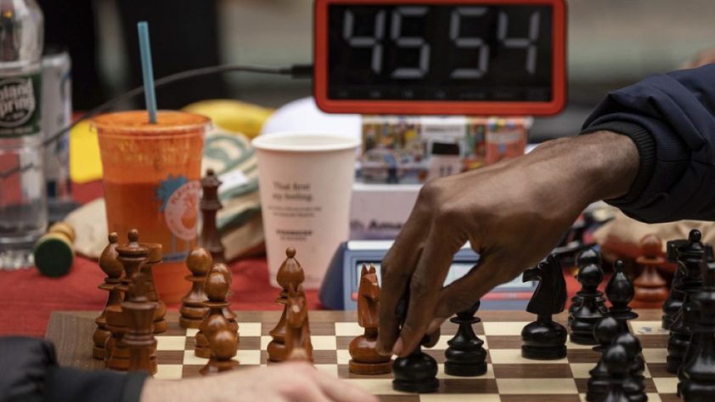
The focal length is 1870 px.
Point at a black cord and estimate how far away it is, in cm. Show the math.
Position in the image: (191, 75)
Edges: (42, 143), (309, 65)
Span in pixels = √((309 − 42)² + (143 − 65)²) = 278 px
Physical span ≈ 24.3 cm
Depth = focal length × physical span / span in pixels = 1870 × 24.3 / 278 = 163.5 cm
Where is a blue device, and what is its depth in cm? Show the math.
Position in the image: (374, 254)
Edges: (327, 270), (534, 287)
Span in pixels = √((534 − 327)² + (287 − 270)²) = 208 px
Physical span ≈ 15.9 cm
Depth = focal length × physical span / span in pixels = 1870 × 15.9 / 208 = 142.9 cm
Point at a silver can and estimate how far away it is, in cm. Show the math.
Position in the image: (56, 125)
Edges: (54, 218), (56, 48)
Span in pixels = √((56 − 54)² + (218 − 48)²) = 170 px
Physical span ≈ 15.6 cm
Depth = focal length × physical span / span in pixels = 1870 × 15.6 / 170 = 171.6 cm
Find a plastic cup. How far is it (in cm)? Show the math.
Position in the image: (154, 184)
Edges: (140, 110), (177, 301)
Span in pixels = √((177 − 140)² + (301 − 110)²) = 195 px
Physical span ≈ 14.8 cm
Depth = focal length × physical span / span in pixels = 1870 × 14.8 / 195 = 141.9 cm
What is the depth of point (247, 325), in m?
1.34
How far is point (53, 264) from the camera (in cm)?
152.5
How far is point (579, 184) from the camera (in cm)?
119.5
